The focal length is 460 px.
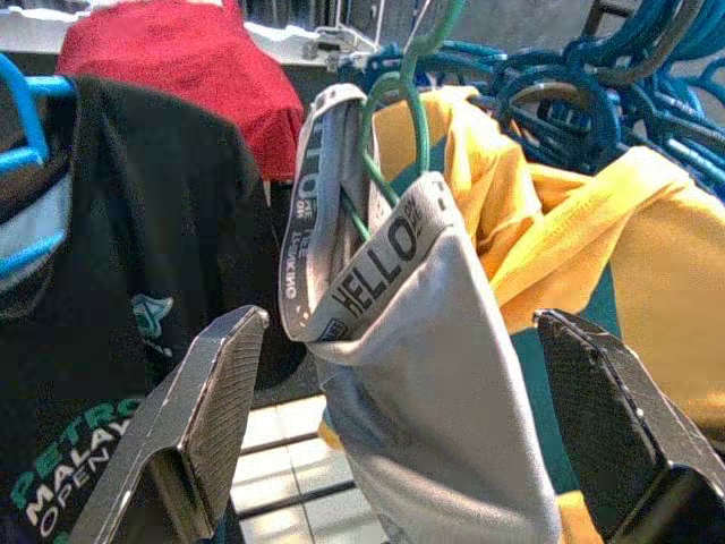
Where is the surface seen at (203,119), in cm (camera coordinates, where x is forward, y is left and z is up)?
(31.9, 11.3, 10.6)

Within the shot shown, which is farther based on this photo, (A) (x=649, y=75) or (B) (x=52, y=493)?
(B) (x=52, y=493)

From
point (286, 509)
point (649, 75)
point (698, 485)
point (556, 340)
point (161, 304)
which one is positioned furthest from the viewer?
point (286, 509)

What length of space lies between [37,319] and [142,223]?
8.8 cm

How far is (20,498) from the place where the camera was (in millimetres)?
350

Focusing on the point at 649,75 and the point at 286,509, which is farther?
the point at 286,509

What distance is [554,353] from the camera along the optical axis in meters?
0.102

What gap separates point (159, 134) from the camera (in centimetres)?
30.8

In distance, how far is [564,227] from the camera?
202 mm

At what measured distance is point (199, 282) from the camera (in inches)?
14.55

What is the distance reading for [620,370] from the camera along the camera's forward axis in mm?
81

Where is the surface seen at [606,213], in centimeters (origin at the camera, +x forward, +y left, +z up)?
(20.1, -10.5, 2.5)

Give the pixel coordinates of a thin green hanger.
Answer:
(421, 127)

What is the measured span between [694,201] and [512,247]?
8.9 centimetres

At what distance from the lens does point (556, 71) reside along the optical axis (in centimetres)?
26.9

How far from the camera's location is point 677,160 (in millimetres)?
250

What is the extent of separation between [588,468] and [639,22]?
0.828ft

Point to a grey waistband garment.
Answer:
(431, 375)

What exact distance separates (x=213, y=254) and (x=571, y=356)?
1.050 feet
